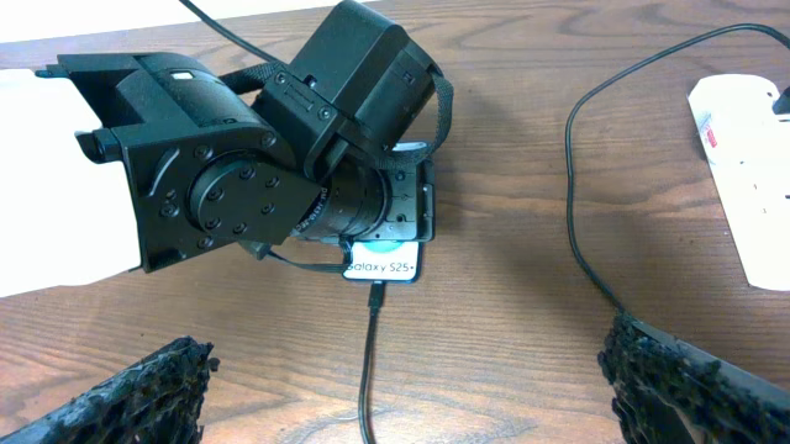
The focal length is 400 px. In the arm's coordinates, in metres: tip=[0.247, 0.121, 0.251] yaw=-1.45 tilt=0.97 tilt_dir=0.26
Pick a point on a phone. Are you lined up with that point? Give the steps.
Phone: pixel (385, 258)
Where the gripper would land if it went straight down: (453, 426)
Gap right in the picture ≈ -0.053 m
Gap up in the picture ≈ 0.141 m
Picture right, in the arm's axes = (cos(yaw), sin(yaw)) = (cos(-1.45), sin(-1.45)) = (0.121, -0.993)
Picture up, in the arm's axes = (-sin(yaw), cos(yaw)) = (0.993, 0.121)
Move = gap right * picture right + gap up * picture up = -0.053 * (0.121, -0.993) + 0.141 * (0.993, 0.121) = (0.134, 0.070) m
Goal = tip + move = (0.247, 0.121) + (0.134, 0.070) = (0.381, 0.191) m
Distance to move = sqrt(0.134^2 + 0.070^2) = 0.151 m
Lined up (within 0.02 m)? 0.151 >= 0.02, so no
